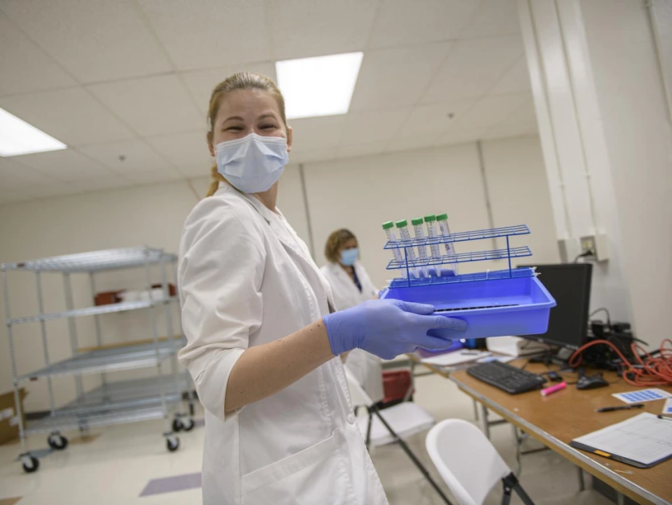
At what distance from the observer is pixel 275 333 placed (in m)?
0.73

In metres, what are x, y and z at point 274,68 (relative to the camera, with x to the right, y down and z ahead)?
(-0.40, -1.19, 2.54)

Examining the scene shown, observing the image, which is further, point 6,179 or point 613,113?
point 6,179

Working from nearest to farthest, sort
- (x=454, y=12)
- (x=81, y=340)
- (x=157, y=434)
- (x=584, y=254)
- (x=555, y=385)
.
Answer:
(x=555, y=385), (x=584, y=254), (x=454, y=12), (x=157, y=434), (x=81, y=340)

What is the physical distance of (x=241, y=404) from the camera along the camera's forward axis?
61 centimetres

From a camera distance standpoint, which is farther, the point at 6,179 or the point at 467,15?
the point at 6,179

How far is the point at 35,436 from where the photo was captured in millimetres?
3864

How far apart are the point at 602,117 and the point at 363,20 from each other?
1.32 m

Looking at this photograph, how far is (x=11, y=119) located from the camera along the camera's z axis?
2690 millimetres

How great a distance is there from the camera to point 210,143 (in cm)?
95

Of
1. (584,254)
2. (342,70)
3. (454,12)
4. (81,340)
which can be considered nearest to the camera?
(584,254)

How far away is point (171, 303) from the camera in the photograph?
14.7 feet

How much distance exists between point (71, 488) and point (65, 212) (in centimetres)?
315

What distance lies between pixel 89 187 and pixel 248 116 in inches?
175

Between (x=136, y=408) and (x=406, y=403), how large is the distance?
2.79m

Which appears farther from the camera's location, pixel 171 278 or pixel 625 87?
pixel 171 278

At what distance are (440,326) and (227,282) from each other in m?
0.37

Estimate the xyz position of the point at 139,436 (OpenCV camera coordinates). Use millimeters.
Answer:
(-1775, 1663, 3503)

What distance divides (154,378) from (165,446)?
1413 mm

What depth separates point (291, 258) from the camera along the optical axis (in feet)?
2.73

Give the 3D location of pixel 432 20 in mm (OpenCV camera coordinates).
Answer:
(558, -1337, 2301)

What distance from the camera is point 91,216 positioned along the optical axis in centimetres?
458

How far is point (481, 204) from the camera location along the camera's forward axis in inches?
190
